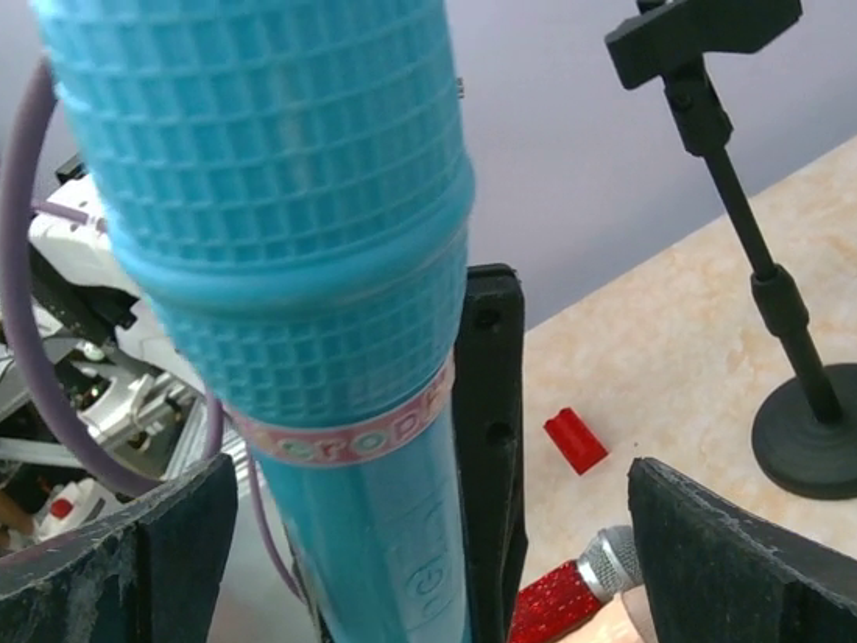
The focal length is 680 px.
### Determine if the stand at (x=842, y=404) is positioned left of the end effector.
no

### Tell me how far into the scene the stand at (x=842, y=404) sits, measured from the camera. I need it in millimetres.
approx. 456 mm

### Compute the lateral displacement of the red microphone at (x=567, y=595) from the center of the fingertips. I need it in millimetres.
84 mm right

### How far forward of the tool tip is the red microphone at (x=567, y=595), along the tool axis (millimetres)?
approx. 103 mm

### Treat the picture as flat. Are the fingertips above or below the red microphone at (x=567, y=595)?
above

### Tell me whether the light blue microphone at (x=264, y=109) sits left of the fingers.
yes

